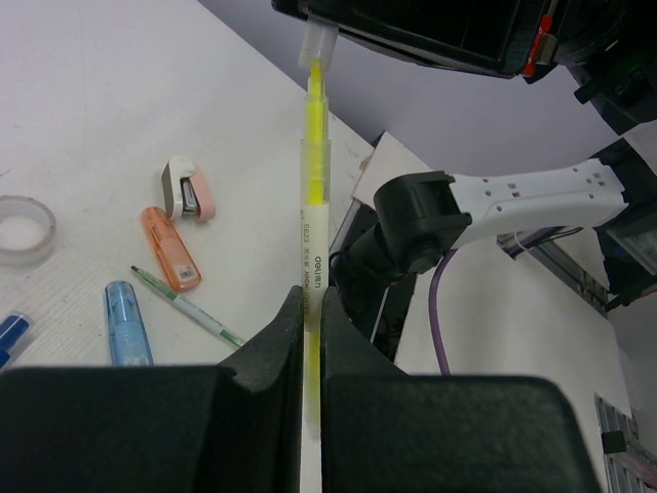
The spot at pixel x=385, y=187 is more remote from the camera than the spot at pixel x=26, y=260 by 0.095 m.
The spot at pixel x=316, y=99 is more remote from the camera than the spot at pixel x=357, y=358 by 0.044 m.
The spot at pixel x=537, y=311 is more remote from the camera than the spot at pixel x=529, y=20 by 0.548 m.
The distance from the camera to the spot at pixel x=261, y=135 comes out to 0.515 m.
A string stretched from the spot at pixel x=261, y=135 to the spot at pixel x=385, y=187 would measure 0.208 m.
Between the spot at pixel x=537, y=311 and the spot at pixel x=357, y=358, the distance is 0.697 m.
